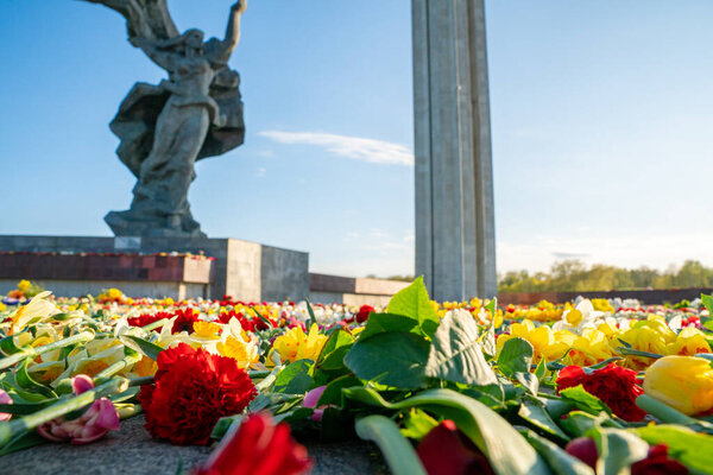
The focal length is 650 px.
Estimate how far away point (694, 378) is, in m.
0.436
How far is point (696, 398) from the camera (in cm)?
43.5
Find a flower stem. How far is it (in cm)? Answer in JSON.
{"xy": [663, 411], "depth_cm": 41.6}
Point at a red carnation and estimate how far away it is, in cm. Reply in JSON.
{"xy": [193, 394], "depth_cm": 45.9}
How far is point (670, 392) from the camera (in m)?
0.446
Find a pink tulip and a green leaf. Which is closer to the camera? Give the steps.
Pink tulip: at (84, 422), depth ≈ 43.7 cm
Green leaf: at (390, 359), depth ≈ 39.6 cm
Compare the depths: 39.6 < 43.7
Closer: green leaf
